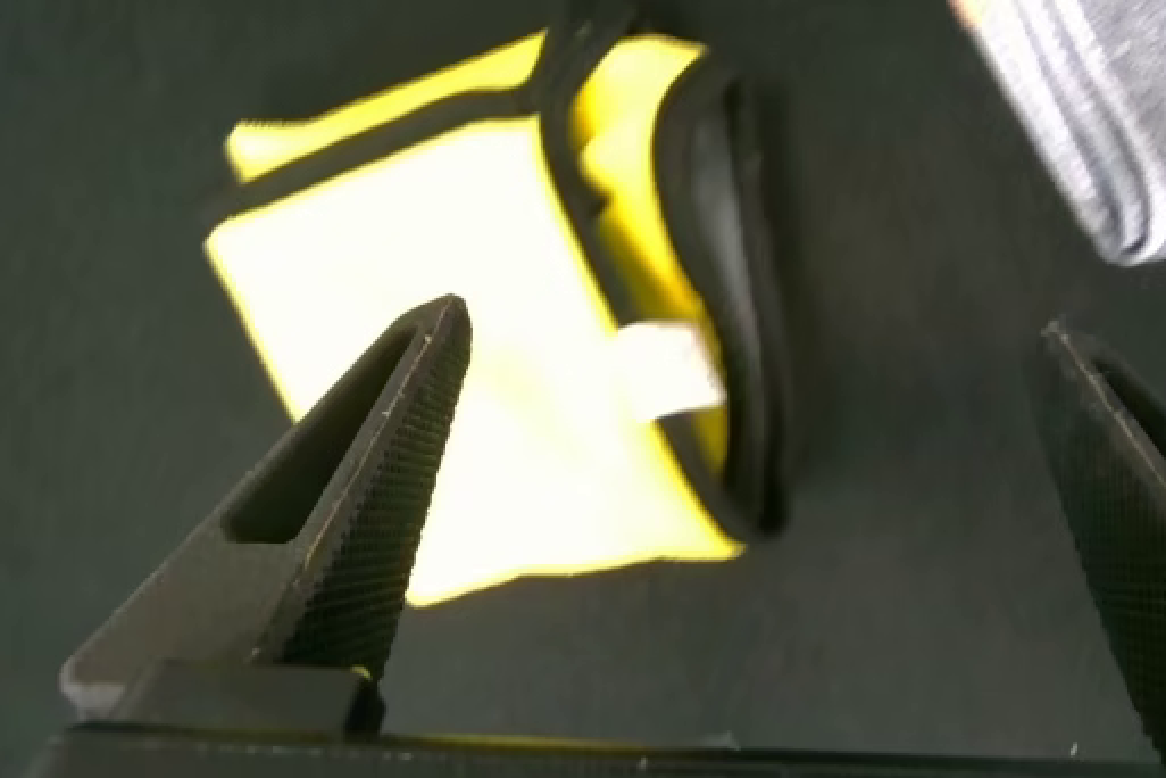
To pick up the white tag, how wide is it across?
1.0 in
